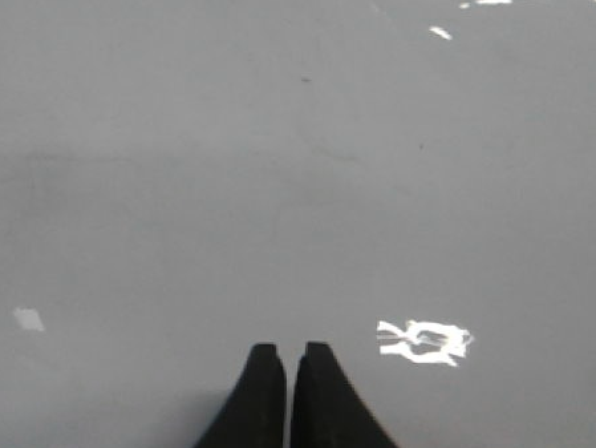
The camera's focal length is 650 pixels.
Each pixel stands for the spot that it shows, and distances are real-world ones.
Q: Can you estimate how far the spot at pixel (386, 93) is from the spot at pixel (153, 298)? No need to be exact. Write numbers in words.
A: Seven centimetres.
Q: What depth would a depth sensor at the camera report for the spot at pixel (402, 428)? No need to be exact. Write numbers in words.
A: Fifteen centimetres.
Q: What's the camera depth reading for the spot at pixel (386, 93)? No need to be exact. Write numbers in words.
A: Sixteen centimetres.
